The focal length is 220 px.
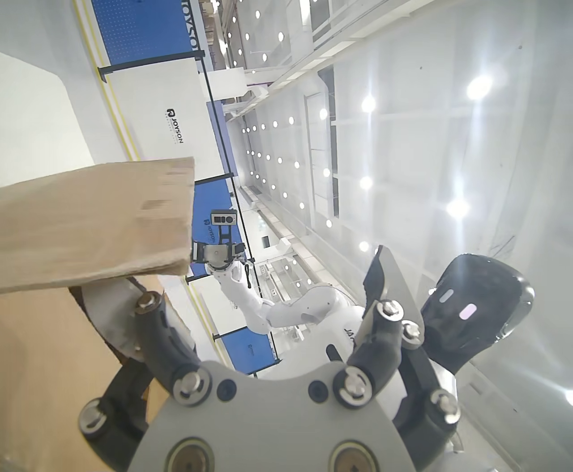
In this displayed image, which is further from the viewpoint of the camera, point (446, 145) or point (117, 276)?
point (446, 145)

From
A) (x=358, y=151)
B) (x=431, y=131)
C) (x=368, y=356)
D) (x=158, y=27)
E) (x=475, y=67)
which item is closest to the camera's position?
(x=368, y=356)

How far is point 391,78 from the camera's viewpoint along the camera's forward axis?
385.6cm

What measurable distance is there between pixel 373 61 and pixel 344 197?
113.91 inches

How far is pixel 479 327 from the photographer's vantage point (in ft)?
1.314

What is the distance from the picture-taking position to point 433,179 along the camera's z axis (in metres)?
3.783

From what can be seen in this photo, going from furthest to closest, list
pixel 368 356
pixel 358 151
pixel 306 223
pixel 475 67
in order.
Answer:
pixel 306 223 > pixel 358 151 > pixel 475 67 > pixel 368 356

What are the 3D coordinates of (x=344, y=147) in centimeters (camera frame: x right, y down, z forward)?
(174.0, -227.6, 519.0)

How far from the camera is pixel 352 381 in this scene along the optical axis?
0.057 m

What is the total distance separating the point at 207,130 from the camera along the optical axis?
8.649 ft

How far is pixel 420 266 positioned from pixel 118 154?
5469 mm

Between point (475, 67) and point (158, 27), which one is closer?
point (158, 27)

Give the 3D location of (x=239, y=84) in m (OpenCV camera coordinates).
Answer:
(-0.778, -3.541, 4.755)

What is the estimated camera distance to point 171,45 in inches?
85.73

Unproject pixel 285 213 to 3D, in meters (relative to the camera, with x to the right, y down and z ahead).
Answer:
(0.426, -0.973, 7.996)

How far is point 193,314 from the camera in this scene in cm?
340.3

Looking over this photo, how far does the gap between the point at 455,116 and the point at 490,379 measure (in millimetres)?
4660

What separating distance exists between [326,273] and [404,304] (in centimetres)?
696.5

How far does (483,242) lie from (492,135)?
65.90 inches

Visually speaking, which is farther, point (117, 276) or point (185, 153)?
point (185, 153)

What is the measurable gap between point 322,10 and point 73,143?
21.081ft

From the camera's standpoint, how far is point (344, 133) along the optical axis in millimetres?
5056

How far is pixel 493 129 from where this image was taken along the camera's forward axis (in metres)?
2.868
